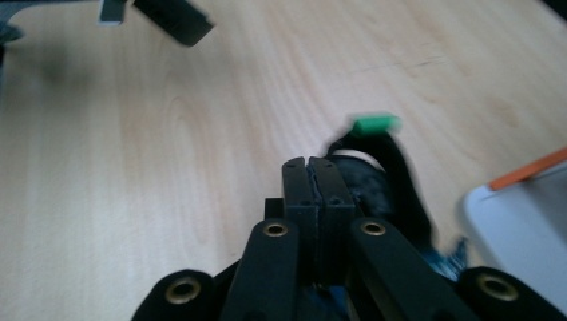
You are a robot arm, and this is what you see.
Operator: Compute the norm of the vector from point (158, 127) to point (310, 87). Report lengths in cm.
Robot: 13.5 cm
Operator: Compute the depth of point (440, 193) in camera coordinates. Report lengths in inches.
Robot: 8.9 in
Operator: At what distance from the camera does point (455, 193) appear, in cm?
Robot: 22.7 cm
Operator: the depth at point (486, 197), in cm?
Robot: 21.5 cm
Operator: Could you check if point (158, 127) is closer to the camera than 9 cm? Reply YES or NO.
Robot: NO
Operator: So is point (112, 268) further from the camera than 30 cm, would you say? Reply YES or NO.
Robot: NO
